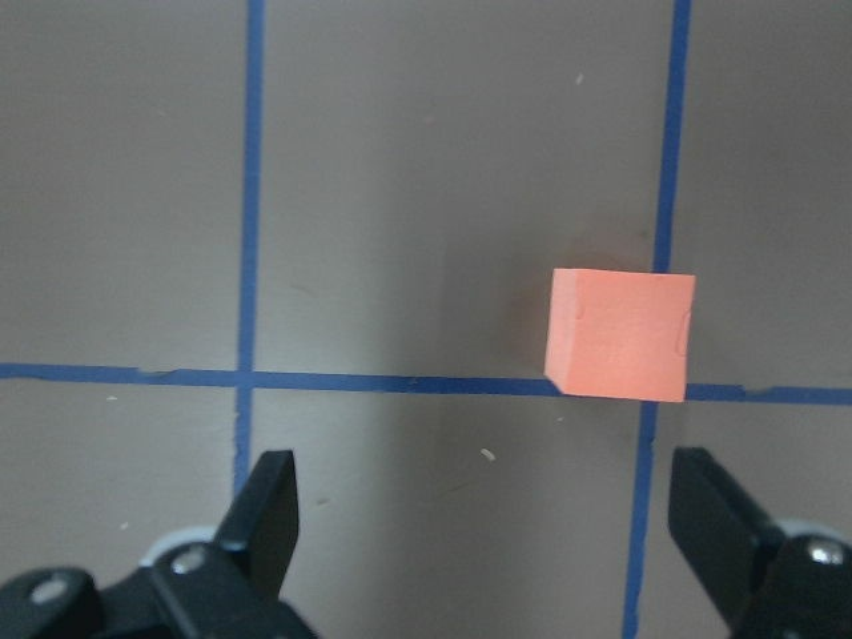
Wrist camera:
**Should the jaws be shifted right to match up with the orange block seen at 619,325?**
yes

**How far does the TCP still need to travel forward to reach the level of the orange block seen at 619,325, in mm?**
approx. 153 millimetres

